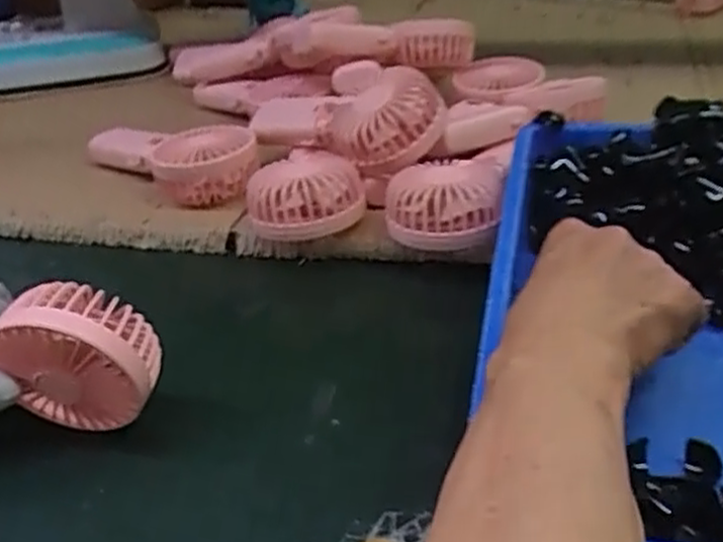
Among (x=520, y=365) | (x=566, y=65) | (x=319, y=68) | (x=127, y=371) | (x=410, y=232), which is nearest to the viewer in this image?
(x=520, y=365)

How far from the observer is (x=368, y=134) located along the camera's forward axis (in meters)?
0.601

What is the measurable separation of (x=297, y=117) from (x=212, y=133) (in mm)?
90

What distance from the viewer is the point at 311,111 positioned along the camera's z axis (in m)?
0.687

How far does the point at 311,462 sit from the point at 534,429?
0.593ft

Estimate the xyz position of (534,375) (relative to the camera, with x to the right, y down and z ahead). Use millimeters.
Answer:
(70, 42, 313)

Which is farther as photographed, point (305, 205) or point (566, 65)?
point (566, 65)

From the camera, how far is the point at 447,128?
0.601 metres

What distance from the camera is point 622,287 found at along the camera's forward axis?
1.178ft

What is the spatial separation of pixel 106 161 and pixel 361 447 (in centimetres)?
42.0

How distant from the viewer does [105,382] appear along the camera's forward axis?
0.431 meters

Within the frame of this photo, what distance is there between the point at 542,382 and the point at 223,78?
59.5 cm

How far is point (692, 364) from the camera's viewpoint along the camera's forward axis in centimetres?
42.6

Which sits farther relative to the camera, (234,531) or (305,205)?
(305,205)

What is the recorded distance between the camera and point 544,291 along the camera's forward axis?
0.367 m

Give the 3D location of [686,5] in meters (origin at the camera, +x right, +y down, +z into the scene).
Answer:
(0.399, -0.327, 0.939)

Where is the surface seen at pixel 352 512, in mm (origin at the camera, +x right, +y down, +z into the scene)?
(-4, 121, 393)

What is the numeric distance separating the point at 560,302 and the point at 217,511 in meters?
0.205

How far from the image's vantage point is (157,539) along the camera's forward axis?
393mm

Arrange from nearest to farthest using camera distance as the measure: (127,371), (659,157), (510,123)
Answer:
(127,371) < (659,157) < (510,123)

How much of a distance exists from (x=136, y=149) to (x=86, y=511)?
0.375 m

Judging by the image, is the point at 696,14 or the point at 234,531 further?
the point at 696,14

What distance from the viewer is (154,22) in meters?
1.050
